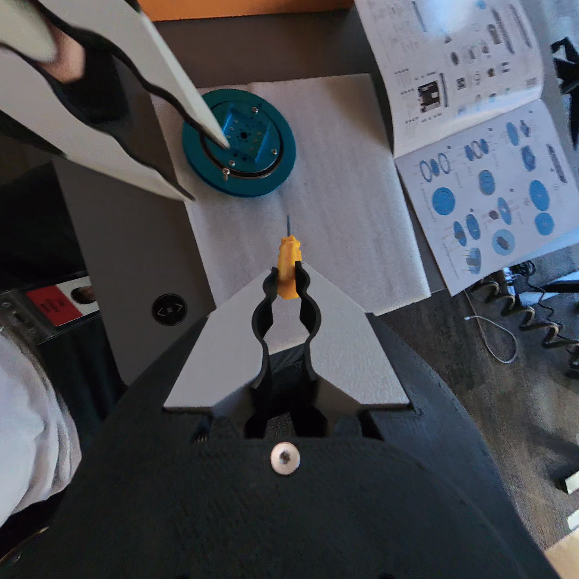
Query: Is the screwdriver near (289, 269) nearer the camera than the disc near (239, 142) is?
Result: Yes.
Query: Is the open booklet near (476, 141) nearer the camera than the table near (125, 250) is?
Result: No.
Query: Is the round inset near (169, 309) nearer the camera than the foam sheet near (338, 200) is?
Result: Yes.
Query: Is the spot at pixel (529, 382) nearer the camera than the spot at pixel (329, 236) is?
Result: No.
Query: Is the spot at pixel (572, 438) nearer the camera than the spot at pixel (9, 222) is?
Result: No.
Query: Is the spot at pixel (262, 216) nearer the camera than the spot at pixel (470, 120) is?
Result: Yes.
Query: How far back from the lens is the spot at pixel (371, 86)?
Result: 32.8 centimetres.
